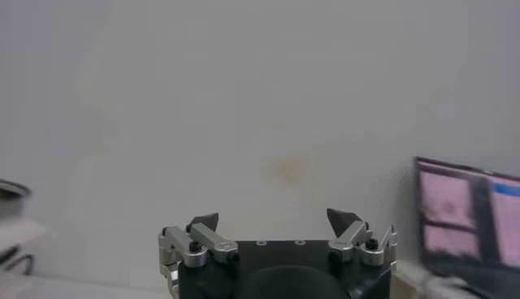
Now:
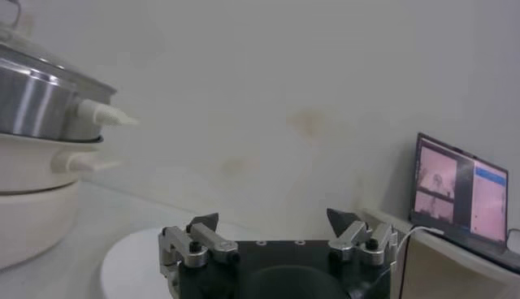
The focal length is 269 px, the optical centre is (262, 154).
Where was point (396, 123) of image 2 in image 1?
[386, 151]
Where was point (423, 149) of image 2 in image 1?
[423, 174]
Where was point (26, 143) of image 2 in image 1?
out of view
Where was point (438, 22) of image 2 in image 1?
[408, 35]
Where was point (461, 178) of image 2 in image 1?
[477, 200]
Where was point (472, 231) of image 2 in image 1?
[509, 264]
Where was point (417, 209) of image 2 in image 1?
[430, 248]
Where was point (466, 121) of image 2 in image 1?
[468, 133]
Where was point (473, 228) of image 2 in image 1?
[510, 261]
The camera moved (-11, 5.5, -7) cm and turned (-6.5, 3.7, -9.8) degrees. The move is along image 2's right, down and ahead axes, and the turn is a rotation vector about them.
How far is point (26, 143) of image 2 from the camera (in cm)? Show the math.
Match in image 1: out of view, so can't triangulate
Depth ≈ 25.1 cm
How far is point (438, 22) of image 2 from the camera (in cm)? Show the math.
Match in image 1: (408, 35)
Lens distortion: small
Without the rotation = (408, 35) rotated by (6.5, -3.7, 9.8) degrees = (414, 28)
Parallax in x = 414 - 438 = -24 px
Pixels from centre = 414 - 262 = 152 px
Depth = (focal length × move right - pixels from centre × move ahead) / parallax = (269 × (-11) - 152 × (-7)) / (-24) = (-2959 - (-1064)) / (-24) = -1895 / (-24) = 79.0 cm
